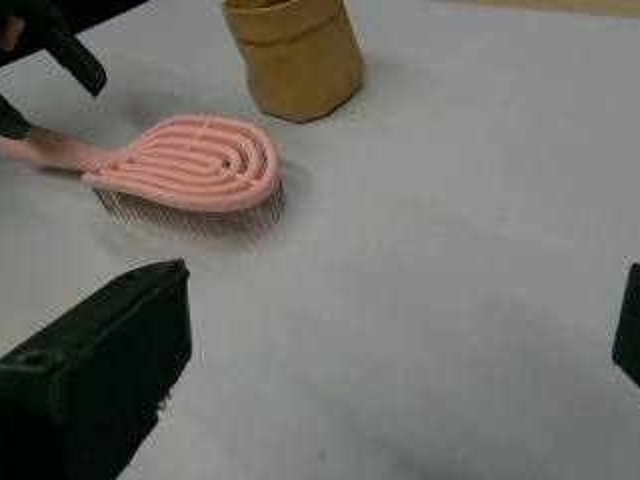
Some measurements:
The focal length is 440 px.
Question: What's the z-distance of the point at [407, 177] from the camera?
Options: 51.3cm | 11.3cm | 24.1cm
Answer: 24.1cm

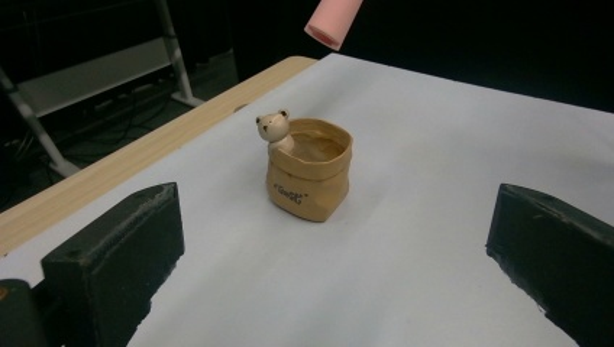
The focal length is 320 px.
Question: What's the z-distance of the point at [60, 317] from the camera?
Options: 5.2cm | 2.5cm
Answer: 5.2cm

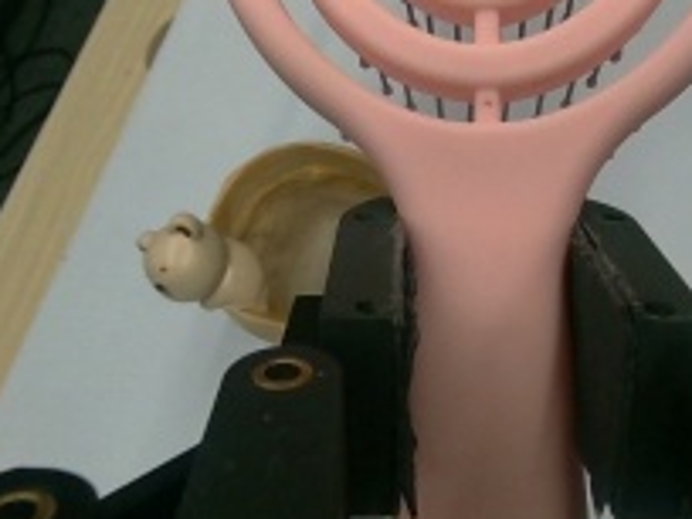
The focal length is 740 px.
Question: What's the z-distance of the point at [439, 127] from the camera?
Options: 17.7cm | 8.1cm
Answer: 8.1cm

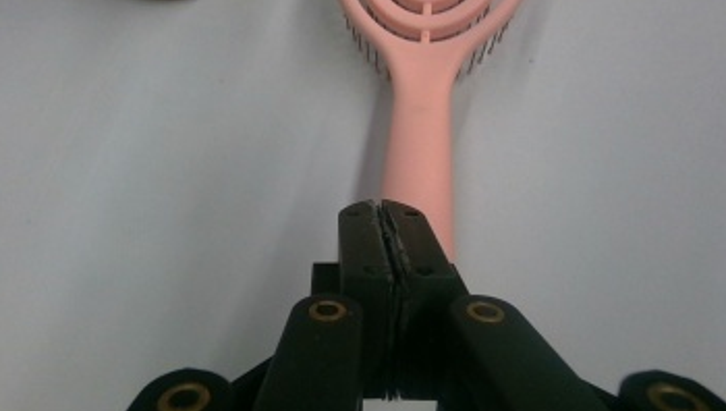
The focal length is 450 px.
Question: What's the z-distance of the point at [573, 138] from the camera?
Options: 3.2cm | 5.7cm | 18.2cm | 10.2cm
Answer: 18.2cm

